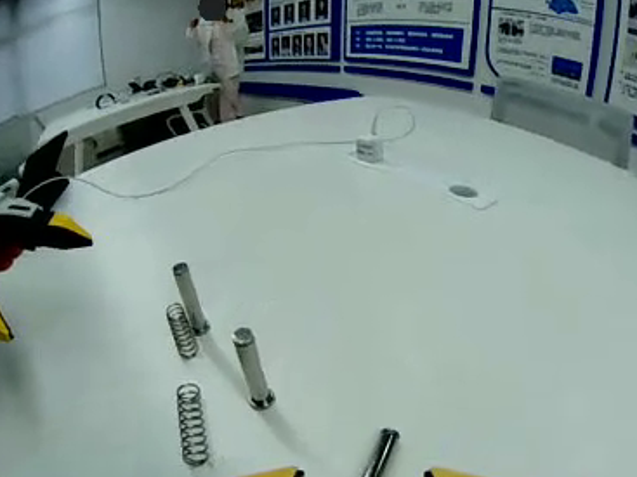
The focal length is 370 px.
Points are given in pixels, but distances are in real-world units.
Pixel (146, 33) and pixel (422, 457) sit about 4.93 m from each other.
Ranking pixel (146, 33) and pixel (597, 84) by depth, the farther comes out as pixel (146, 33).
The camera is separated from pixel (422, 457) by 0.17 m.
